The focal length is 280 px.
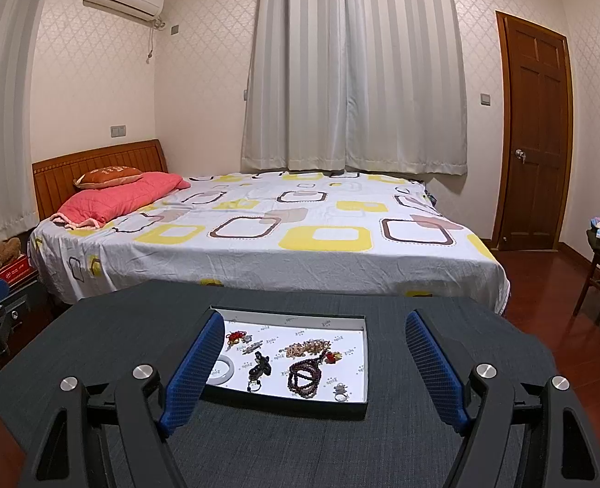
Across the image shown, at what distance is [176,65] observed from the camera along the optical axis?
76.08 inches

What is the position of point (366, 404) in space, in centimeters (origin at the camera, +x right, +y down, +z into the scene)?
(8.7, 21.8, 33.4)

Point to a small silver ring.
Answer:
(340,391)

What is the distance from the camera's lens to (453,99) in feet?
5.267

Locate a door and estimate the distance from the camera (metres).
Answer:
(532, 137), 1.559 metres

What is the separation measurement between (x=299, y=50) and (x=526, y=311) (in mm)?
2245

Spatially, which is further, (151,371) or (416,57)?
(416,57)

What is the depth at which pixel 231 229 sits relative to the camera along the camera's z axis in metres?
0.956

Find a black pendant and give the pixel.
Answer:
(259, 367)

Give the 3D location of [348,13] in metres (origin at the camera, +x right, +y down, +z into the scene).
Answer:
(0.319, -1.638, 1.502)

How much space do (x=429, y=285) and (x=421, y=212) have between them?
522 mm

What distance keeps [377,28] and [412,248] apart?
174.1 cm

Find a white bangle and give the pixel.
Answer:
[225,370]

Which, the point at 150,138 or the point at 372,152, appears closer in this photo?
the point at 372,152

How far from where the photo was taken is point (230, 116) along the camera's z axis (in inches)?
80.28

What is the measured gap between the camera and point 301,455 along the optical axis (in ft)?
0.968

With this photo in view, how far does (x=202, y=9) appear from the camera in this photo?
1711 mm

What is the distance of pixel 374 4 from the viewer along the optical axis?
1445mm

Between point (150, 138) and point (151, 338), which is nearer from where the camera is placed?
point (151, 338)

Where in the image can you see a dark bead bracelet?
(305, 379)

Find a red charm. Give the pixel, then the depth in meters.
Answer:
[235,337], 0.519 meters

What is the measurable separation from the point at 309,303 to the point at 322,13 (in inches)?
79.14

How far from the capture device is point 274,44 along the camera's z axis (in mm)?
1707
